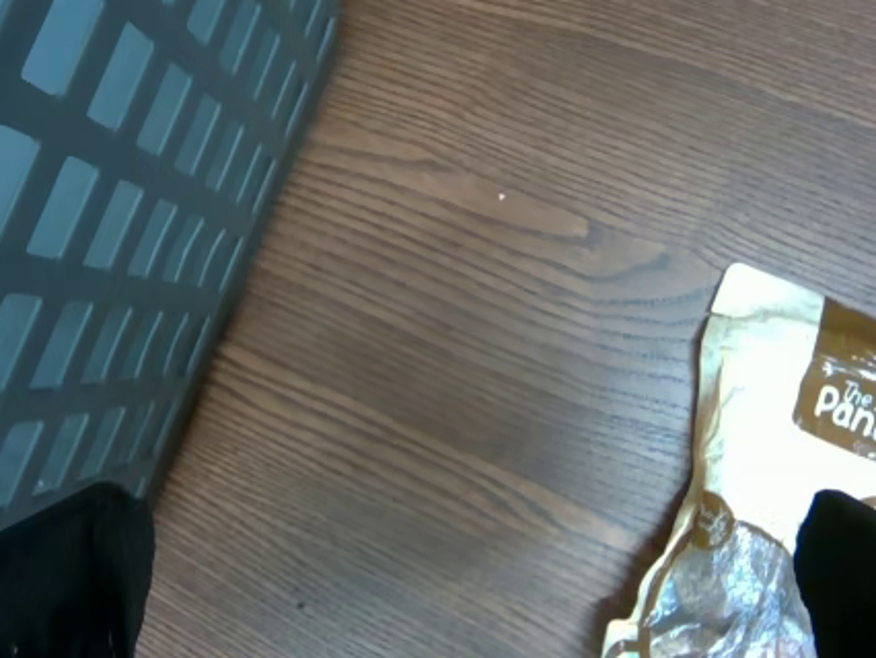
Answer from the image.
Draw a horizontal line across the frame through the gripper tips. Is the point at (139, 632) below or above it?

below

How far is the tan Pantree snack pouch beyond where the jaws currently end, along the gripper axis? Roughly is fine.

15 cm

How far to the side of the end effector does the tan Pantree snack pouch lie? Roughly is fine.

right 17 cm

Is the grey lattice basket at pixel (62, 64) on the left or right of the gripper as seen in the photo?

left

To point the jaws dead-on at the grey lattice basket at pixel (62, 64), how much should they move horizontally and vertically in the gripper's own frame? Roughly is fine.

left 9 cm, up 5 cm

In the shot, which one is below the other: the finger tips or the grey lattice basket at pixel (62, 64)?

the finger tips

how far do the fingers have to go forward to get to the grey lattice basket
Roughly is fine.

9 cm

